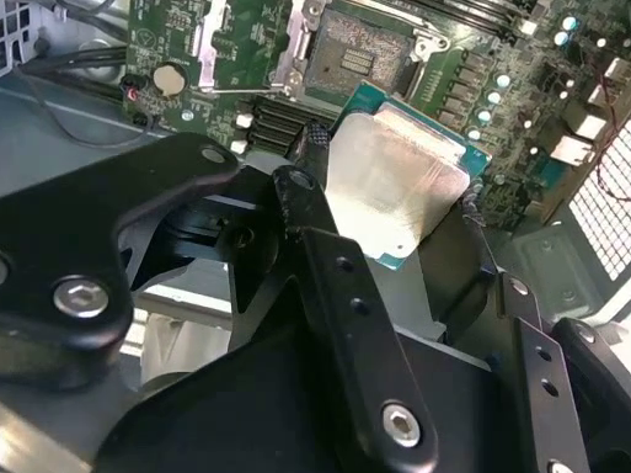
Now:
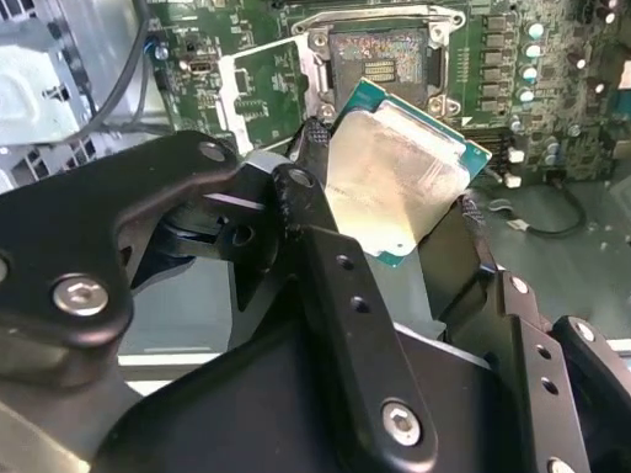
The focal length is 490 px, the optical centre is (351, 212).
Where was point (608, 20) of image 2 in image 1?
[561, 96]
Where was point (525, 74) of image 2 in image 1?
[480, 115]
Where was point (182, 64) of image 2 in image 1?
out of view
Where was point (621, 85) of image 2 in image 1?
[553, 154]
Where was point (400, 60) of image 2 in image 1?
[379, 59]
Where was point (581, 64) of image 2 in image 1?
[527, 124]
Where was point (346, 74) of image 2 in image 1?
[326, 51]
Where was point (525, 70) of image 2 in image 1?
[481, 112]
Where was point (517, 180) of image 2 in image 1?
hidden
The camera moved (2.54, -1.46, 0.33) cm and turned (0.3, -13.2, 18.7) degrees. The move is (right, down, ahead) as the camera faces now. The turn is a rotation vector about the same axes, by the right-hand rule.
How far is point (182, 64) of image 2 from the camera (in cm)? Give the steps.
Match in image 1: out of view, so can't triangulate
Estimated depth ≈ 29.4 cm
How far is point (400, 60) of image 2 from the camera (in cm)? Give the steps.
Match in image 1: (379, 59)
Lens distortion: small
Corrected for the turn = (379, 59) rotated by (-0.3, 13.2, -18.7) degrees = (441, 38)
Shift in x = 441 - 400 = 41 px
Pixels from centre = 441 - 351 = 90 px
Depth = (focal length · move right - pixels from centre · move ahead) / shift = (490 · 2.54 - 90 · 0.33) / 41 = (1244.6 - 29.7) / 41 = 1214.9 / 41 = 29.6 cm
